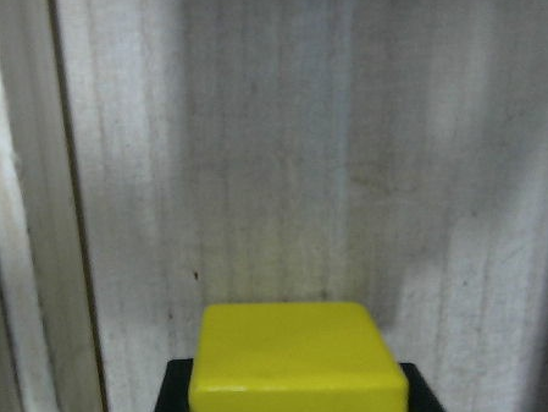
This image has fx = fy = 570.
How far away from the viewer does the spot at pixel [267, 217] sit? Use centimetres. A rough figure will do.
Approximately 16 centimetres
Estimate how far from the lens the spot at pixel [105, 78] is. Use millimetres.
Approximately 147 millimetres
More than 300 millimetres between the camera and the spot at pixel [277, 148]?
No
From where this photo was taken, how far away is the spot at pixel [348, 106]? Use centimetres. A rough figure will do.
Approximately 16 centimetres
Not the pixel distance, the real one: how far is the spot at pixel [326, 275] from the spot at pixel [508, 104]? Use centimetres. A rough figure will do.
Approximately 7 centimetres
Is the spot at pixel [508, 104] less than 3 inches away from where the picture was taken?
No
